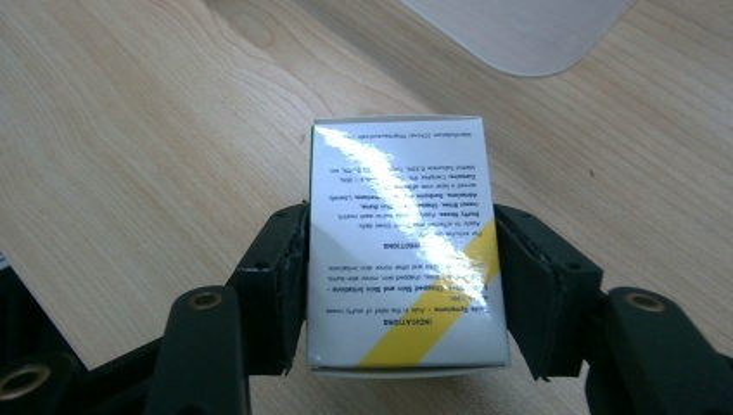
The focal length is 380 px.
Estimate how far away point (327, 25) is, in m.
0.163
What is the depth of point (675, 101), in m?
0.146
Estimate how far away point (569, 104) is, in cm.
14.8
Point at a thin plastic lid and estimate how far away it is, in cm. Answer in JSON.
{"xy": [529, 37], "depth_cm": 15.6}
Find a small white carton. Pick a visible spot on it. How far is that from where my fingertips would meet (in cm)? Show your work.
Where the fingertips would meet: pixel (395, 229), depth: about 11.2 cm
Small white carton: pixel (405, 303), depth: about 8.2 cm
Ahead = object depth - fingertip depth = 8.2 - 11.2 = -3.0 cm
Right of the fingertips: about 0.0 cm
Down from the fingertips: about 1.4 cm
Distance = sqrt(ahead^2 + right^2 + down^2) = sqrt((-3.0)^2 + 0.0^2 + 1.4^2) = 3.3 cm
